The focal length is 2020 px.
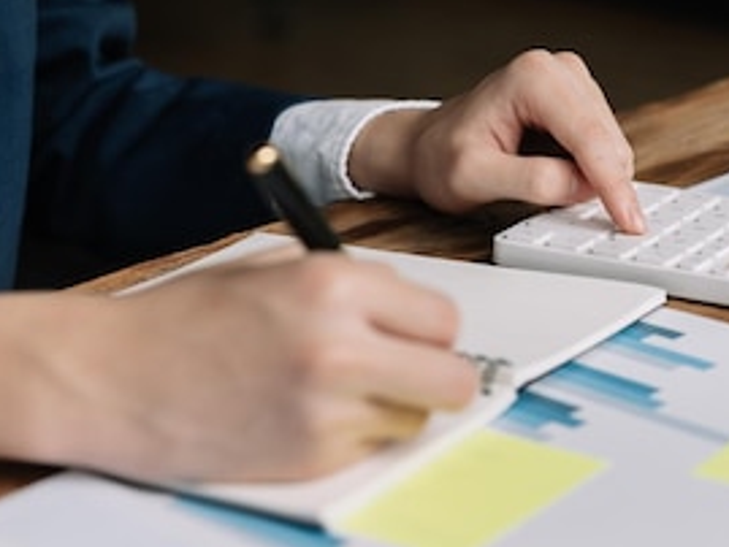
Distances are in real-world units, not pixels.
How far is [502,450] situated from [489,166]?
289 millimetres

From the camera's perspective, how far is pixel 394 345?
790 mm

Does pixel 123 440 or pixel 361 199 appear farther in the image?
pixel 361 199

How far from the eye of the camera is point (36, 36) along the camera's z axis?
53.1 inches

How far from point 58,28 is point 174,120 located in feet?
0.41

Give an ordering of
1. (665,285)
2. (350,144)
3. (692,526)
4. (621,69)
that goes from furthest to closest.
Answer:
(621,69), (350,144), (665,285), (692,526)

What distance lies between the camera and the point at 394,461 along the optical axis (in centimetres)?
81

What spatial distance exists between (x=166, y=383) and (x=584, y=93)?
39cm

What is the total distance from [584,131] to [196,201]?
303 millimetres

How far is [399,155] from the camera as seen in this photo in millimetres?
1154

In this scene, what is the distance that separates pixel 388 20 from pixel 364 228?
3189mm

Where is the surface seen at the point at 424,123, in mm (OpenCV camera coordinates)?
(34, -86, 1158)

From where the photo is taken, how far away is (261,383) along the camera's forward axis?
0.78 meters

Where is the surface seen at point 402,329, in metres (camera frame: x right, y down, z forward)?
(0.02, 0.02, 0.80)

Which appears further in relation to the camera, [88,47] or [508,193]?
[88,47]

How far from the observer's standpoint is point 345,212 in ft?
3.81

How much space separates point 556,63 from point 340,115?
15 centimetres

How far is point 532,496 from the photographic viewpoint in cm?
79

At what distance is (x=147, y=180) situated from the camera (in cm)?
130

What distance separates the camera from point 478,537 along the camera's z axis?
0.77 meters

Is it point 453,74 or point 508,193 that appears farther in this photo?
point 453,74

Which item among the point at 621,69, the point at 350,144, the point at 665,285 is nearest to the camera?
the point at 665,285

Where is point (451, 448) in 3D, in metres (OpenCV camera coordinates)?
(0.04, 0.07, 0.84)
